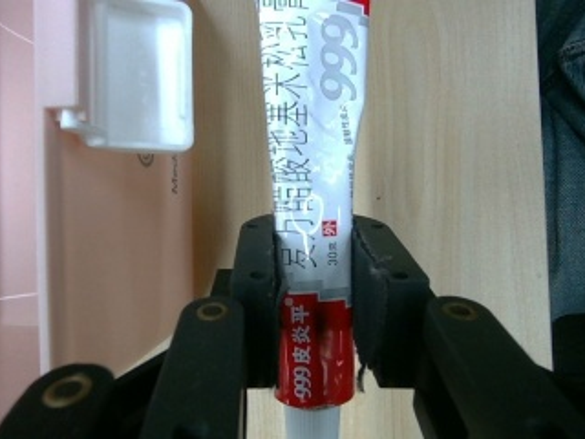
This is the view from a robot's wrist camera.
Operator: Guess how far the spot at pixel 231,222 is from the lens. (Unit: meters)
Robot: Around 0.22 meters
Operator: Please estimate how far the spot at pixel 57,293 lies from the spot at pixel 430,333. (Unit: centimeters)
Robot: Around 9 centimeters
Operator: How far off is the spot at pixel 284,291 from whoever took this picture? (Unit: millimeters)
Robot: Around 78 millimeters
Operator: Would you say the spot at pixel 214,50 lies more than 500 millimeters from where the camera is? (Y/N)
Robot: N
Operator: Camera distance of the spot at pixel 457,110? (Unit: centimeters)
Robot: Around 21 centimeters
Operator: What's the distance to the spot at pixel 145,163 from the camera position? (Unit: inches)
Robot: Around 6 inches
